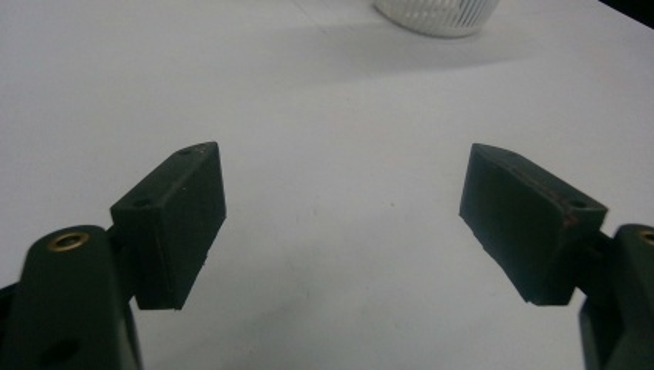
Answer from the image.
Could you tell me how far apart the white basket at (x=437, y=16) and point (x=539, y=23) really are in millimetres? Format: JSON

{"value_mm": 208}

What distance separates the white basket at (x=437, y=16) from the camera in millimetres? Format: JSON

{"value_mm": 302}

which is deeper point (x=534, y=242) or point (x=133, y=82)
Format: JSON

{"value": "point (x=133, y=82)"}

